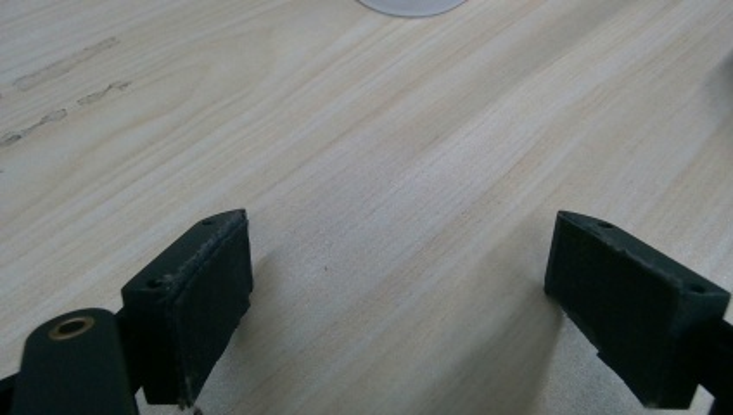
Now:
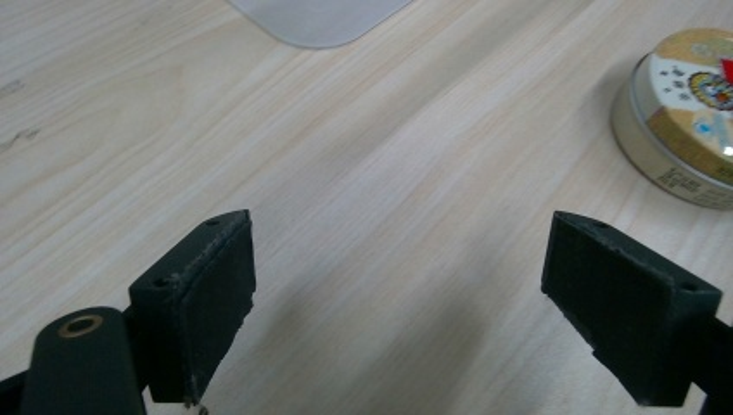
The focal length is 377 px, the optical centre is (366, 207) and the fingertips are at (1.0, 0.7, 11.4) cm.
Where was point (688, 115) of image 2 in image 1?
out of view
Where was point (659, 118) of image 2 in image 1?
out of view
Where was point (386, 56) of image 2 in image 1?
[482, 27]
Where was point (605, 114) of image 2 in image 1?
out of view
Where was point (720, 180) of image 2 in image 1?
out of view
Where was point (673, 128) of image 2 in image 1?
out of view
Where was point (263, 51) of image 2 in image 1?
[354, 17]
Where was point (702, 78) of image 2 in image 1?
out of view
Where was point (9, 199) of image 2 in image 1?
[98, 144]
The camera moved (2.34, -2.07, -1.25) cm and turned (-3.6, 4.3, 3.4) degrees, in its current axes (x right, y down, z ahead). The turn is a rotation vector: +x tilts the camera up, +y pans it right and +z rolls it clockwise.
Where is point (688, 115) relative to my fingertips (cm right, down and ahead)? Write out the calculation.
In image 1: out of view, so can't triangulate
Depth ≈ 12.8 cm
Right of the camera ≈ 11.1 cm
Down from the camera ≈ -3.2 cm
From the fingertips = (right, down, depth) - fingertips = (11.1, -3.2, 12.8) - (1.0, 0.7, 11.4) = (10.1, -3.9, 1.4) cm
Between the fingers? no
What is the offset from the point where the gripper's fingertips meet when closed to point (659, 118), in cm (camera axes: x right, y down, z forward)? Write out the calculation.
In image 1: out of view, so can't triangulate
Depth ≈ 13.1 cm
Right of the camera ≈ 10.3 cm
Down from the camera ≈ -3.2 cm
From the fingertips = (right, down, depth) - fingertips = (10.3, -3.2, 13.1) - (1.0, 0.7, 11.4) = (9.3, -3.9, 1.7) cm
Between the fingers? no
